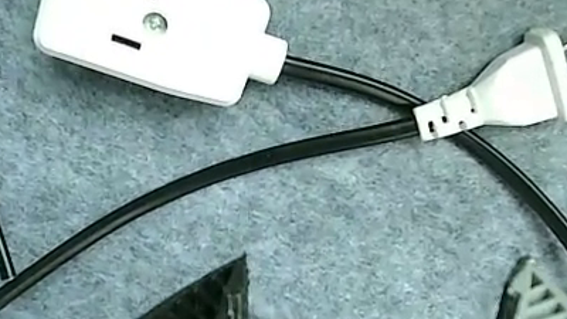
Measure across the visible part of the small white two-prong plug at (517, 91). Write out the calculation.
Real span ≈ 2.0 cm
Endpoints: (512, 49), (522, 126)
Span in pixels = √((522 - 512)² + (126 - 49)²) = 78 px
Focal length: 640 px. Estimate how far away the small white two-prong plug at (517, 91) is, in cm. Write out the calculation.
Distance from the camera = focal length · real span / span in pixels = 640 · 2.0 / 78 = 16.4 cm
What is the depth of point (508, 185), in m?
0.18
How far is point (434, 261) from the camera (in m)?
0.19
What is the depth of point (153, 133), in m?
0.17
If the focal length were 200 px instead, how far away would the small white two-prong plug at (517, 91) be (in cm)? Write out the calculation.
Distance from the camera = focal length · real span / span in pixels = 200 · 2.0 / 78 = 5.1 cm
